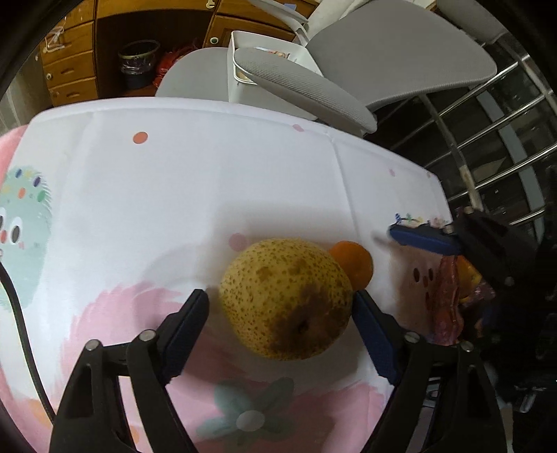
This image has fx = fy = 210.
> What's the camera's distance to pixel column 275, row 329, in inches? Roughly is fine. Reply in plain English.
Looking through the camera, pixel column 275, row 329 is about 3 in away.
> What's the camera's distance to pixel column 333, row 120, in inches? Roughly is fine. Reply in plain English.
Looking through the camera, pixel column 333, row 120 is about 9 in away.
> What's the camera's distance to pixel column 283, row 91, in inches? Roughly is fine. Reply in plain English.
Looking through the camera, pixel column 283, row 91 is about 8 in away.
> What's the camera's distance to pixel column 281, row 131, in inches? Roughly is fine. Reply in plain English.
Looking through the camera, pixel column 281, row 131 is about 7 in away.
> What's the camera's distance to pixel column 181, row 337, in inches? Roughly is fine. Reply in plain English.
Looking through the camera, pixel column 181, row 337 is about 3 in away.
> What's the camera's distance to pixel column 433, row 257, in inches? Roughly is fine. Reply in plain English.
Looking through the camera, pixel column 433, row 257 is about 10 in away.
